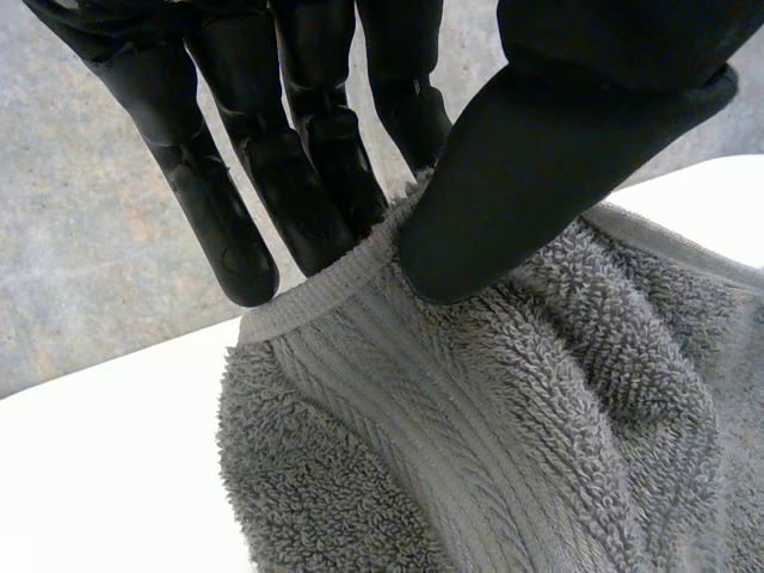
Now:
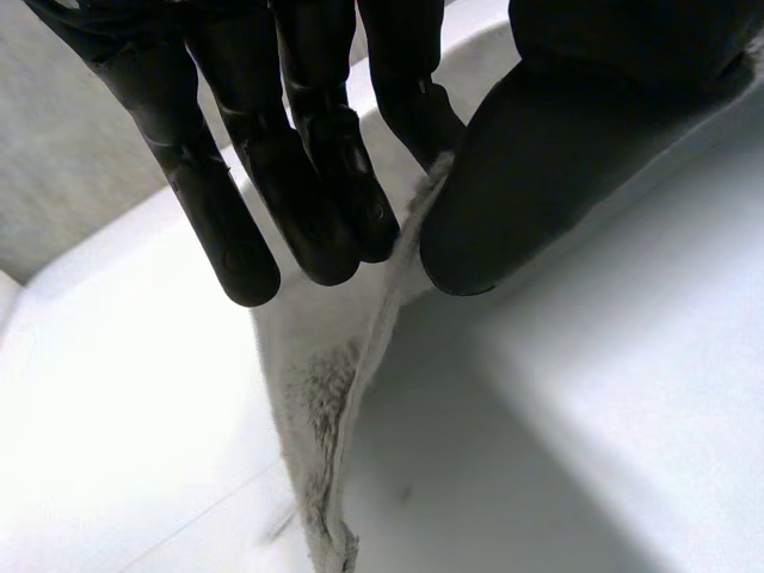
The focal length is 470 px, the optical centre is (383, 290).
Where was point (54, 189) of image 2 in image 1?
[53, 320]
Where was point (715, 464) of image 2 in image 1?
out of view
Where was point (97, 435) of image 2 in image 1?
out of view
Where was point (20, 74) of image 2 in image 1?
[69, 215]
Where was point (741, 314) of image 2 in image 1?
out of view
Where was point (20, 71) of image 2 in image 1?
[70, 212]
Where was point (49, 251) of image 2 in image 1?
[20, 380]
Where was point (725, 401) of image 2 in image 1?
out of view
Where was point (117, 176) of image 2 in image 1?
[122, 320]
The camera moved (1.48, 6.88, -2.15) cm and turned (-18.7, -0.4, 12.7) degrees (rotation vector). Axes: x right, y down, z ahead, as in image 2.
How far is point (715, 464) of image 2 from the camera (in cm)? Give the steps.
Match in image 1: out of view, so can't triangulate
Estimated depth ≈ 18.6 cm
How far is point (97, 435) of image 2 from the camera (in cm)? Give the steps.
Match in image 1: out of view, so can't triangulate
Estimated depth ≈ 31.5 cm
